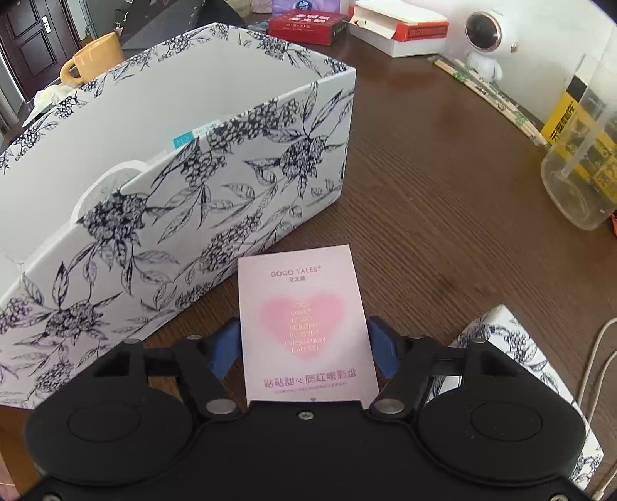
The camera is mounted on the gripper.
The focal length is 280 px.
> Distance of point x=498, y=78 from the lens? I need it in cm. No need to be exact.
roughly 28 cm
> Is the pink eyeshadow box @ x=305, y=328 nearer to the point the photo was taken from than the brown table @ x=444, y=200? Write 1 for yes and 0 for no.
1
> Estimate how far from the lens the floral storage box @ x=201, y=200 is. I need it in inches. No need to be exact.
roughly 4 in
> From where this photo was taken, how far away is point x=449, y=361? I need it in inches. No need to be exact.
roughly 3 in
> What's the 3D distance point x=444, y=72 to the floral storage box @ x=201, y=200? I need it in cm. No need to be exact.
roughly 40 cm
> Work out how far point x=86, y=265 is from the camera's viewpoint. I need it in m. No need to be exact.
roughly 0.09 m
